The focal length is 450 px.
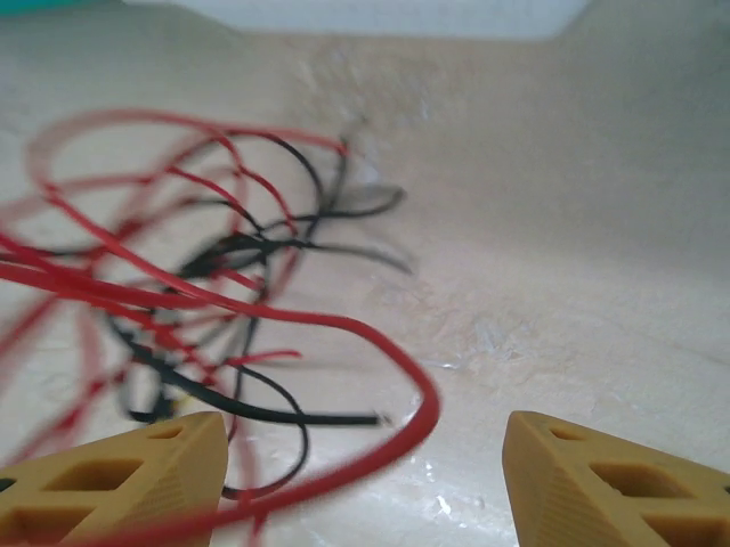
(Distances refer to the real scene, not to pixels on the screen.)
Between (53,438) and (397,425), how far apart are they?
0.248 meters

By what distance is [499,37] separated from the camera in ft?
0.734

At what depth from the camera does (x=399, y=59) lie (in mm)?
244

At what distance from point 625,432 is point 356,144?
0.194 metres

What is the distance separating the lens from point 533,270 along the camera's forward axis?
0.217 m

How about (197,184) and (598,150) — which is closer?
(598,150)

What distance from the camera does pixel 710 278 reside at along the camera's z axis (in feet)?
0.635

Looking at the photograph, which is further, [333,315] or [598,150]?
[333,315]

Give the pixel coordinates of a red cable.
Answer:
(342,325)

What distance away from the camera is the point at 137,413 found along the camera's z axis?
0.282 m

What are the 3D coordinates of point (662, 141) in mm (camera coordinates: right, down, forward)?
(136, -59, 202)

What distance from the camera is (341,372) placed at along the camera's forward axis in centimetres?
24.5

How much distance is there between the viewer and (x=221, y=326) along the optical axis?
0.889ft

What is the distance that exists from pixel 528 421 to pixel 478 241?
0.150 metres

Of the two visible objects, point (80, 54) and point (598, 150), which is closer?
point (598, 150)

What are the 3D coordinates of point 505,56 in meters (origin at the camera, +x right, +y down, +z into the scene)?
(0.073, -0.109, 0.226)

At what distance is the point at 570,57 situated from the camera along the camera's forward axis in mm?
216

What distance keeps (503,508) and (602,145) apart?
18.0 cm
